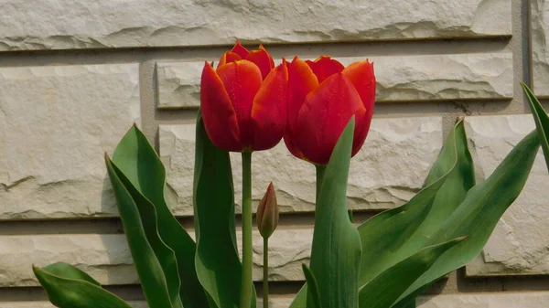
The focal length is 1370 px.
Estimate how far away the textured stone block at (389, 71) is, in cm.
100.3
